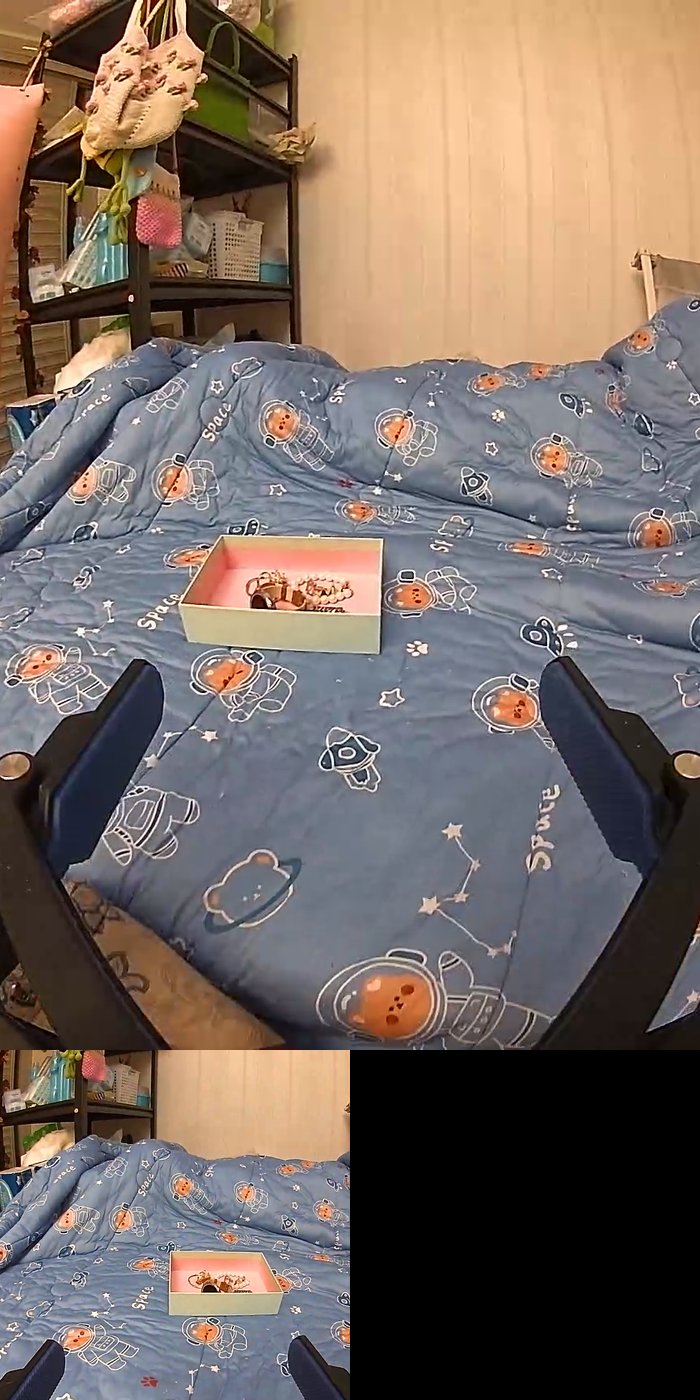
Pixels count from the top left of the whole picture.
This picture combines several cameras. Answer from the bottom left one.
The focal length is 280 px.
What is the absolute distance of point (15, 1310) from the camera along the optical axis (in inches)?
16.96

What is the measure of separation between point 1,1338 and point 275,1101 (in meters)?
1.624

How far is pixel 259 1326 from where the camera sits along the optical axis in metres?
0.427

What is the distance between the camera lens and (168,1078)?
1.565 meters

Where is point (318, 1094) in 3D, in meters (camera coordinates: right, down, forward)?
(0.800, -0.770, 1.322)

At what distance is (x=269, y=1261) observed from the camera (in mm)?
614

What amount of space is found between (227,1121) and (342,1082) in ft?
2.456

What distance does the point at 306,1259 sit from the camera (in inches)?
24.73

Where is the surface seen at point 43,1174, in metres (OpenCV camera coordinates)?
(-0.379, -0.155, 0.745)

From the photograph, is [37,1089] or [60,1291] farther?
[37,1089]

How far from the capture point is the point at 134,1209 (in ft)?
2.398

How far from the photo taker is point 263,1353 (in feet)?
1.204

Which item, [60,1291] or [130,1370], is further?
[60,1291]

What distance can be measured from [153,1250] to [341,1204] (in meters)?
0.600

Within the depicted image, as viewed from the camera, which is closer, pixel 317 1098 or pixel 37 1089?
pixel 37 1089

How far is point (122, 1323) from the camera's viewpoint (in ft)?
1.403

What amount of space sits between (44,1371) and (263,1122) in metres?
1.638
